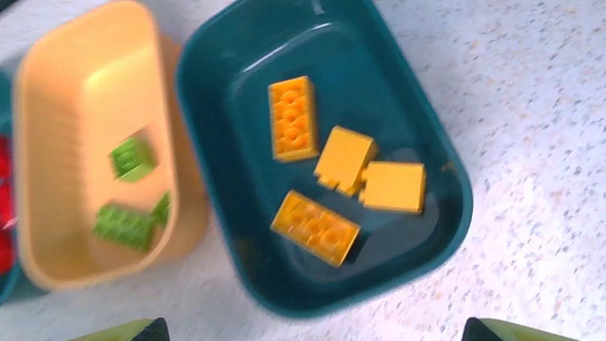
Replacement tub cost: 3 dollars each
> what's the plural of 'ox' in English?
oxen
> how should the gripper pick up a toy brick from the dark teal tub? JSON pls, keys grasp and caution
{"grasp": "close the fingers on two opposite flat sides, with light force", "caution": "avoid hitting the tub walls or knocking neighbouring bricks"}
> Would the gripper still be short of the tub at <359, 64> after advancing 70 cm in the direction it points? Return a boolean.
false
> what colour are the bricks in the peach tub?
The bricks in the peach tub are green.
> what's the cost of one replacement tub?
A replacement tub costs 3 dollars.
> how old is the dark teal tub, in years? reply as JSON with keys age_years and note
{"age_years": null, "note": "can't tell the tub's age from a photo"}
